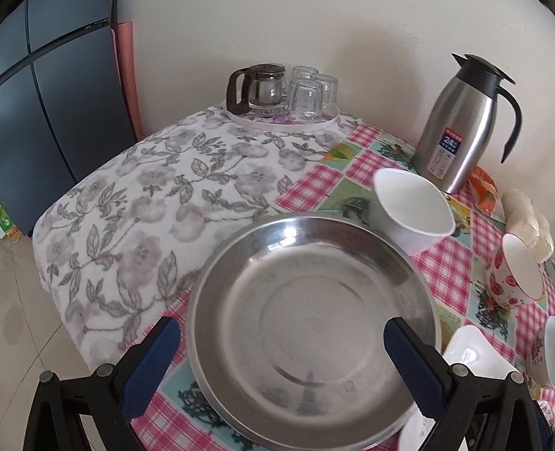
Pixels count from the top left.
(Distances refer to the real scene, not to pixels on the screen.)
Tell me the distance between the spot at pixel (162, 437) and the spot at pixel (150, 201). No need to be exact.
0.29 metres.
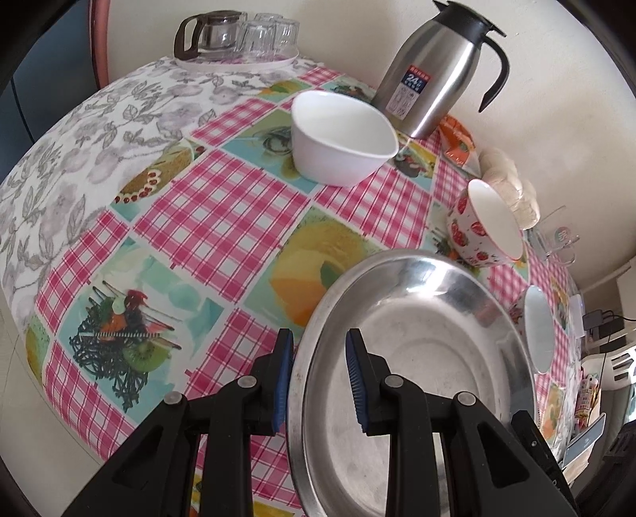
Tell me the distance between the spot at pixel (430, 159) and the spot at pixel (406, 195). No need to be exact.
0.13 metres.
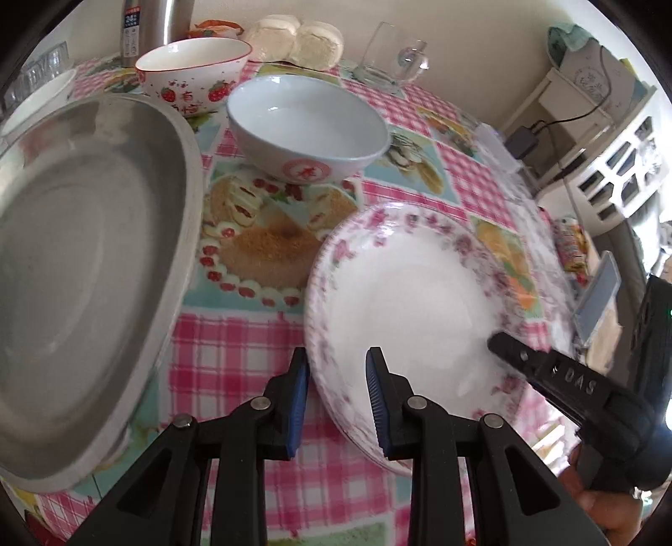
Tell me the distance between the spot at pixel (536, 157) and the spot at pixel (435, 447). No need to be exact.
0.85 metres.
